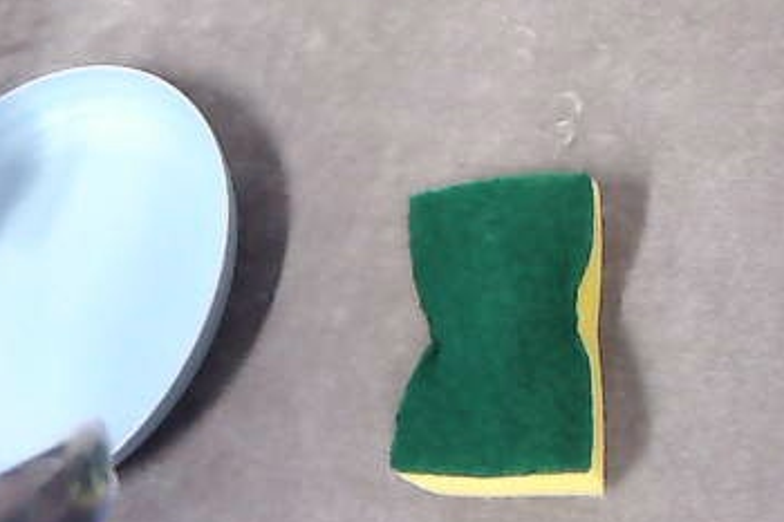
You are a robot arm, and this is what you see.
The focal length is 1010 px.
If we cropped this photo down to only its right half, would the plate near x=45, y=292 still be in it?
No.

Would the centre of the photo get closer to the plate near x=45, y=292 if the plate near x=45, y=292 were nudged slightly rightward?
Yes.

